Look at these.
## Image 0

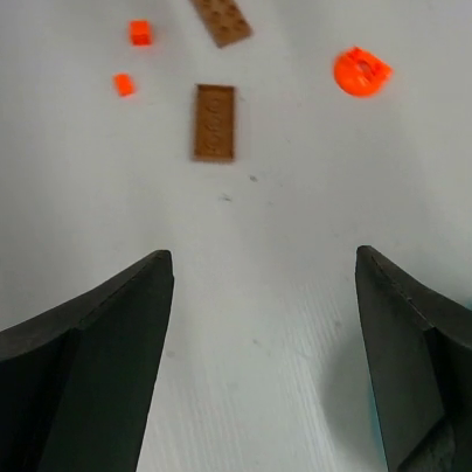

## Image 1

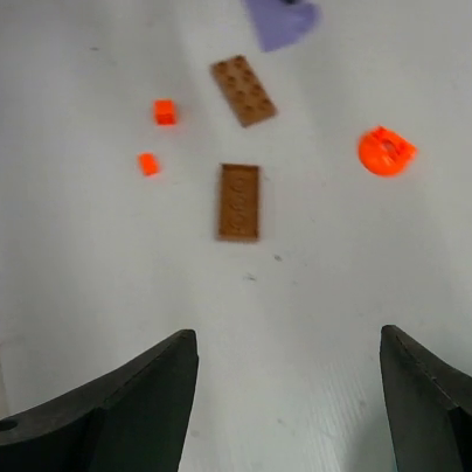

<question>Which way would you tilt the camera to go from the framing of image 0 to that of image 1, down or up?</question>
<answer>Up.</answer>
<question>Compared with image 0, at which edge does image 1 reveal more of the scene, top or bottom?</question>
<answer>Top.</answer>
